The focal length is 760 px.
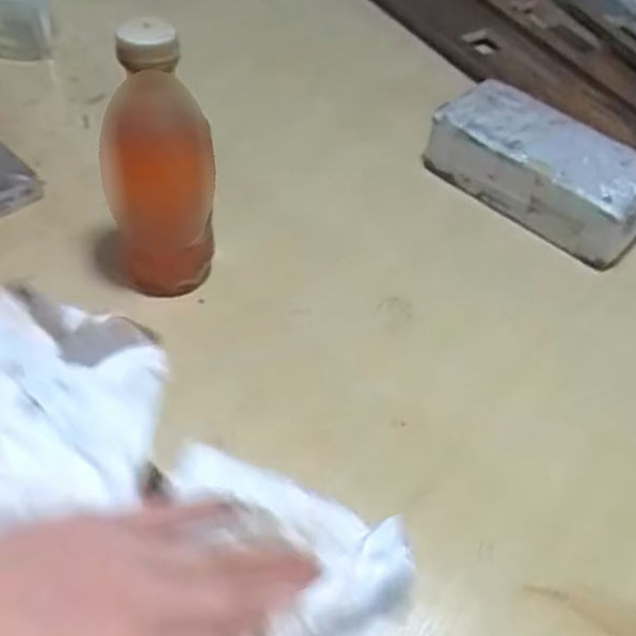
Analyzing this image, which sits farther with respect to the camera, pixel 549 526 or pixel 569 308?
pixel 569 308

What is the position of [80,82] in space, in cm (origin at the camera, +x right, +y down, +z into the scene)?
(-24.2, -24.0, 77.9)

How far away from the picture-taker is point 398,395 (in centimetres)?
56.1

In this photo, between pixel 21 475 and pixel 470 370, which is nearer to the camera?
pixel 21 475

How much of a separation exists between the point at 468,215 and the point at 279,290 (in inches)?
7.74

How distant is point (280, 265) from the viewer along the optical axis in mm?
625

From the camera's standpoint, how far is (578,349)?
591 mm

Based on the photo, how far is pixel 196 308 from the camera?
60.8 centimetres

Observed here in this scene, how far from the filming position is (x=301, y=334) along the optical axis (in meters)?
0.59

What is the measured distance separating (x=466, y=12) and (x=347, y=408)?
2.151ft

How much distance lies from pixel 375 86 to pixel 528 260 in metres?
0.28

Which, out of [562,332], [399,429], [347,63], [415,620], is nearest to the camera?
[415,620]

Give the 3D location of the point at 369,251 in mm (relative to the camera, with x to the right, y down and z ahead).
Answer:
(44, -57, 642)

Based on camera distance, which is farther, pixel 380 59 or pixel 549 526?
pixel 380 59

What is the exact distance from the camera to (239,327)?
597 millimetres

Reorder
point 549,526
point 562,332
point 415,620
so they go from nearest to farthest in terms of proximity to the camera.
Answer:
point 415,620
point 549,526
point 562,332

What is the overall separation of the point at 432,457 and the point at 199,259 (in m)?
0.23

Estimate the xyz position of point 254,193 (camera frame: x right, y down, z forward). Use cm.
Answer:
(-5.5, -10.9, 66.3)

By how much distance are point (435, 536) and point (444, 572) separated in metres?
0.02

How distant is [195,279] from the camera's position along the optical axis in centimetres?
60.2

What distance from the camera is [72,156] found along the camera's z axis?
69.6cm

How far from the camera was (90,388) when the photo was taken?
0.38 metres

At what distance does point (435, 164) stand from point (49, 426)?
0.48 m
